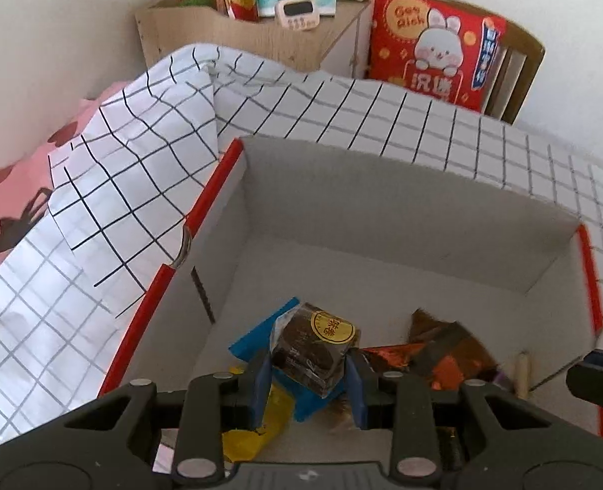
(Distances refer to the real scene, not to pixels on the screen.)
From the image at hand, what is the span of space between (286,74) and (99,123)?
27.5 centimetres

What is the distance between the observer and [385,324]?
29.0cm

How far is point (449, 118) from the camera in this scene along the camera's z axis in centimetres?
46.9

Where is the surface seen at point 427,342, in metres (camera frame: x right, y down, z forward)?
(0.080, 0.061, 0.222)

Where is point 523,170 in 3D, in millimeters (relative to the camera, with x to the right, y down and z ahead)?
(282, -99, 413)

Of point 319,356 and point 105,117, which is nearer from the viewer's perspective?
point 319,356

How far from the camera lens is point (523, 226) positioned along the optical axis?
251 millimetres

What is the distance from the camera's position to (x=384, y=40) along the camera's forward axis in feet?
2.747

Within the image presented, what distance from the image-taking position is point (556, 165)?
42.4 cm

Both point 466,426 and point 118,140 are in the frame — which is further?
point 118,140

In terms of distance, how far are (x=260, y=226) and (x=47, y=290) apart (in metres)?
0.211

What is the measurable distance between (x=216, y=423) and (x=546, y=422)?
7.3cm

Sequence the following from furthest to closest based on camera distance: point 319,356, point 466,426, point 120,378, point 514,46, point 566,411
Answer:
point 514,46 → point 566,411 → point 120,378 → point 319,356 → point 466,426

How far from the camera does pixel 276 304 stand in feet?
0.984

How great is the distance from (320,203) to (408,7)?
77.8 cm

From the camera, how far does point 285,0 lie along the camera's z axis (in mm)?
537

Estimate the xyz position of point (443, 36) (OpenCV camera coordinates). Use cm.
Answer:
(34.7, -52.5, 78.3)

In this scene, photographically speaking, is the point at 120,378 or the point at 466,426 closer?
the point at 466,426

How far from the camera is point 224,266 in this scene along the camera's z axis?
0.285m

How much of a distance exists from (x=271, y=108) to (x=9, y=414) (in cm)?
44.5

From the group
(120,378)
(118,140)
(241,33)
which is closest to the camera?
(120,378)

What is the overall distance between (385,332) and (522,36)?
930 millimetres

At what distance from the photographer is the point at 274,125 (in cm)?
44.6
